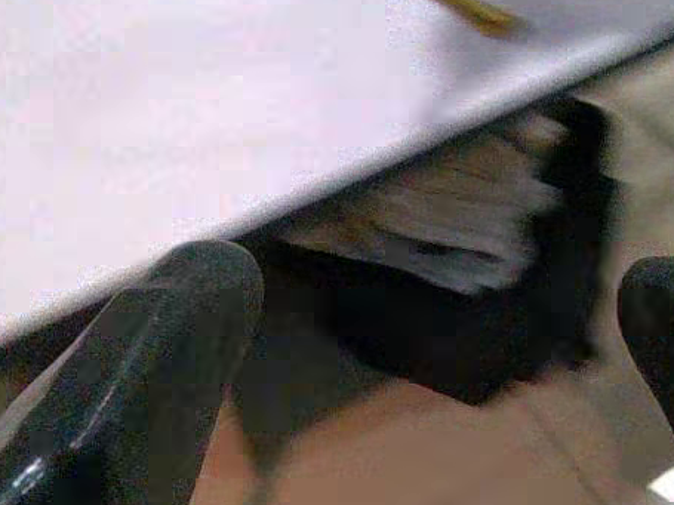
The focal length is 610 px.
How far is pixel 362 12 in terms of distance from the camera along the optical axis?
26.4cm

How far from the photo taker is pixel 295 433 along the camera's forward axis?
0.883 m

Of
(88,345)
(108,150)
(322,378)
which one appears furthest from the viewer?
(322,378)

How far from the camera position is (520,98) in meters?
0.214

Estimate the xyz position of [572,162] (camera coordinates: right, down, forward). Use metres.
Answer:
(0.352, -0.134, 0.864)

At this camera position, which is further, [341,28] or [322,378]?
[322,378]

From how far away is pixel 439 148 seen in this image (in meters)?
0.206

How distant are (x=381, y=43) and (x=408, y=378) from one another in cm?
70.4

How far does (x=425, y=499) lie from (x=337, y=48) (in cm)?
71.1

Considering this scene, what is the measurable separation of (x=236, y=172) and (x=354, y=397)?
0.725 meters

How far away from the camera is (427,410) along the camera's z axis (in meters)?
0.870

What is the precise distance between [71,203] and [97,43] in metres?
0.106

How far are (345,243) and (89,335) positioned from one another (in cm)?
79.2

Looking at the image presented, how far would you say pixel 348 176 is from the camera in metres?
0.204

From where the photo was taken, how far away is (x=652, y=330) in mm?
89

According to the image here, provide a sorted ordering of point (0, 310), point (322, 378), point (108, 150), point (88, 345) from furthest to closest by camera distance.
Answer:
point (322, 378), point (108, 150), point (0, 310), point (88, 345)

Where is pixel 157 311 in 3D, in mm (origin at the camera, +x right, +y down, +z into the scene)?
(-21, 7, 75)

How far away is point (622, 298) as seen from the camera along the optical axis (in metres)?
0.097

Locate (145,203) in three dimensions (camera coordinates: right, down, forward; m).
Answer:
(-0.065, -0.017, 0.212)

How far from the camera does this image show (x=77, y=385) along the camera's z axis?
2.55 inches

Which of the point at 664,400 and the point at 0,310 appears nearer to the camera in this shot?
the point at 664,400

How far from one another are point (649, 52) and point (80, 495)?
23.6 centimetres

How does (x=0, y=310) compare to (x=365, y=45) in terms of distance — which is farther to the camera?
(x=365, y=45)
